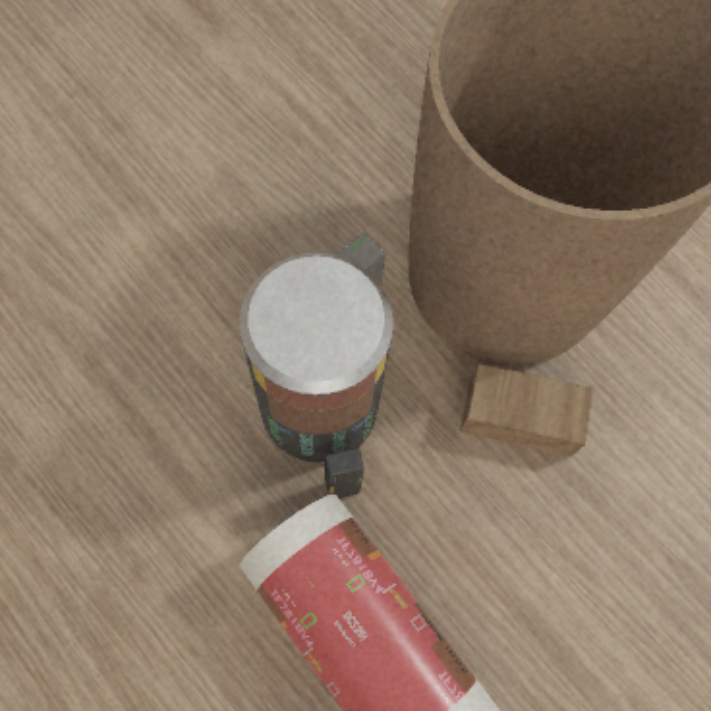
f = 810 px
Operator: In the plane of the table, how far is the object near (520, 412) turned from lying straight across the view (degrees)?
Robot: 12 degrees.
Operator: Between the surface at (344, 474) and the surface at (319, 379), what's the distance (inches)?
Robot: 2.9 inches.
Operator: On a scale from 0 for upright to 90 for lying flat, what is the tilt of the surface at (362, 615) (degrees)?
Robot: 86 degrees.
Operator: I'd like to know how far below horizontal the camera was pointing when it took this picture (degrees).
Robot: 68 degrees.
